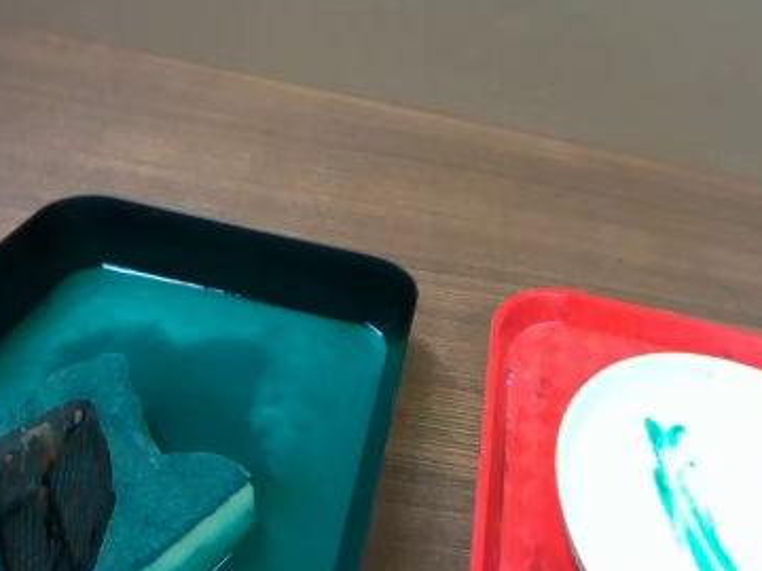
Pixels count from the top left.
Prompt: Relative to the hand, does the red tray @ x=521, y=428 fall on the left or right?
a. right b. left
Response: a. right

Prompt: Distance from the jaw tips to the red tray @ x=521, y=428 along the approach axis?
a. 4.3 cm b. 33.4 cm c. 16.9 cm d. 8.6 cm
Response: c. 16.9 cm

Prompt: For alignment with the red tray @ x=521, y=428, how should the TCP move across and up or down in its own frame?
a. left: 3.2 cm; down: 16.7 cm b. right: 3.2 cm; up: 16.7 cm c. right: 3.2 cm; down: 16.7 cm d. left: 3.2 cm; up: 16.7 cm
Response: c. right: 3.2 cm; down: 16.7 cm

